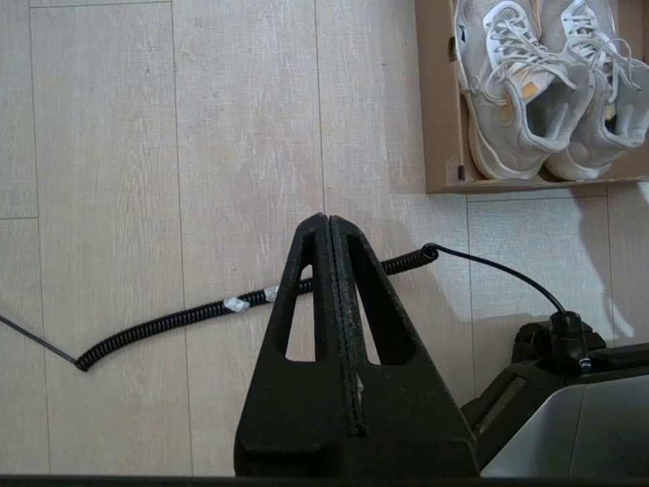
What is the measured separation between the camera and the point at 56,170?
24.11 inches

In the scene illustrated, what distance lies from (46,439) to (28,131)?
1.483ft

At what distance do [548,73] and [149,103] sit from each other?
530 mm

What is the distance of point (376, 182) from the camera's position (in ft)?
2.161

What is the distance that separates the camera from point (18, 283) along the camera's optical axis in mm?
603

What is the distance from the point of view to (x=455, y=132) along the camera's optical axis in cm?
54.9

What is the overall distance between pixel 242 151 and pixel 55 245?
30.6 cm

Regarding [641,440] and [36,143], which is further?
[36,143]

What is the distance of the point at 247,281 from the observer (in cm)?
63.6

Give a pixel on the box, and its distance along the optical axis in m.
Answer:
(437, 102), 0.600 m

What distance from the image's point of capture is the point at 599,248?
27.04 inches

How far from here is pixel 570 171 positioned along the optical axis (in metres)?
0.624

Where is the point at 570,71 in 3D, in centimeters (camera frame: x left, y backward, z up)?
(-29.2, -54.8, 20.5)

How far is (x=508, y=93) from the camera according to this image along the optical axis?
56.5cm

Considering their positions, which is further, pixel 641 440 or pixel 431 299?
pixel 431 299

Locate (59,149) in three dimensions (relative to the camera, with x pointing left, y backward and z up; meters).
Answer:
(0.388, -0.613, 0.137)

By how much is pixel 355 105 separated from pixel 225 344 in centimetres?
40.1
